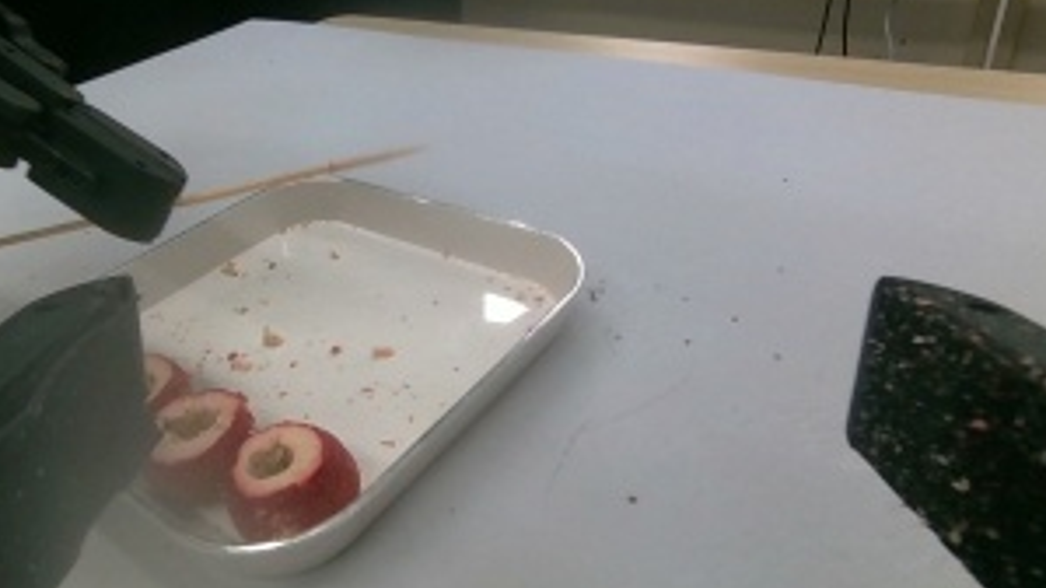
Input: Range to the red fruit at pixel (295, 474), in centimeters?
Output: 17.2 centimeters from the camera.
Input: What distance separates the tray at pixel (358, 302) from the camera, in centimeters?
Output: Close to 26.3 centimeters.
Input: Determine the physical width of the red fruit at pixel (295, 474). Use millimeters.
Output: I'd say 29 millimeters.
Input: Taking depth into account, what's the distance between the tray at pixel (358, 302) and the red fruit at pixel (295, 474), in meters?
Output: About 0.097 meters apart.
